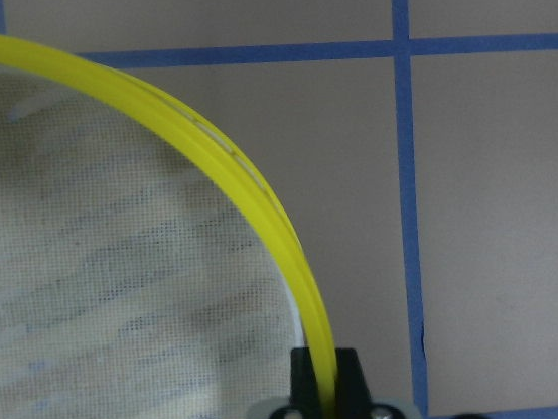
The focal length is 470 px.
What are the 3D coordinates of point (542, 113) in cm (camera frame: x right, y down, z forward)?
(16.2, -5.9, 28.0)

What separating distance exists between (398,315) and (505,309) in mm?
69

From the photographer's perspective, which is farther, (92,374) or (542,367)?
(542,367)

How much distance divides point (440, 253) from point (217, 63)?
17.8 centimetres

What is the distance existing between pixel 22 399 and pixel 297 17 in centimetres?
23.4

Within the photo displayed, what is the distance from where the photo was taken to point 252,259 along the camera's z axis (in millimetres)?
177

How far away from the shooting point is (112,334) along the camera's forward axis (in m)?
0.188

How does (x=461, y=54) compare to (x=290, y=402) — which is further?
(x=461, y=54)

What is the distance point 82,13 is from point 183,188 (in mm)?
161

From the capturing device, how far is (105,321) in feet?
0.617

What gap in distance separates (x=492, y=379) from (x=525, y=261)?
78mm

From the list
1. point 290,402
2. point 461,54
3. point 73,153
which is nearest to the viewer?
point 290,402

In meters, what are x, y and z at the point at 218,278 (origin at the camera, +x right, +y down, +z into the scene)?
(-0.023, 0.027, 0.180)

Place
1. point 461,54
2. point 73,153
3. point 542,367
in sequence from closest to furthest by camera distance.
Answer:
point 73,153 < point 461,54 < point 542,367

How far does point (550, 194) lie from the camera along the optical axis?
0.285 metres

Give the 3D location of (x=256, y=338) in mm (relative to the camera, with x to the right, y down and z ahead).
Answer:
(-9, 50, 181)

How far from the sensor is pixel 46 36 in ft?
0.884

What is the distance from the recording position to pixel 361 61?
0.900ft

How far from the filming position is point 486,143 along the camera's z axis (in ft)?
0.922

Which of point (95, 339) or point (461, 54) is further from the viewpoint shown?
point (461, 54)

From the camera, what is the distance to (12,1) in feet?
0.874

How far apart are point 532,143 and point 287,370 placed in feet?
0.689

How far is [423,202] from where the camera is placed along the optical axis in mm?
284
